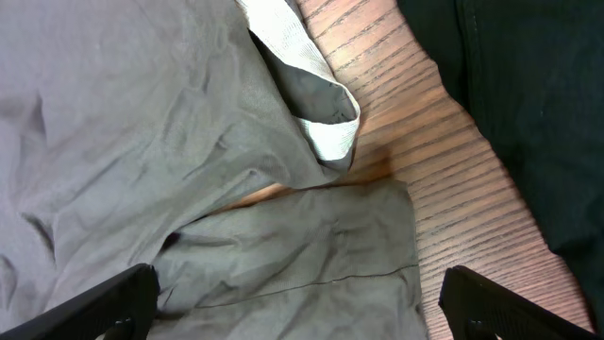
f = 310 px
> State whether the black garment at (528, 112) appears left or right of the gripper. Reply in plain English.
Right, judging by the image.
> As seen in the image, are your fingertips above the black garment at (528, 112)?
No.
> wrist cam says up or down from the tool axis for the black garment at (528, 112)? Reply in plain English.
In the picture, up.
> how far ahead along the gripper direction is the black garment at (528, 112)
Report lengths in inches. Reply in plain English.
3 in in the pointing direction.
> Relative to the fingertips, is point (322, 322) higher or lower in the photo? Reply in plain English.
In the photo, point (322, 322) appears lower than the fingertips.
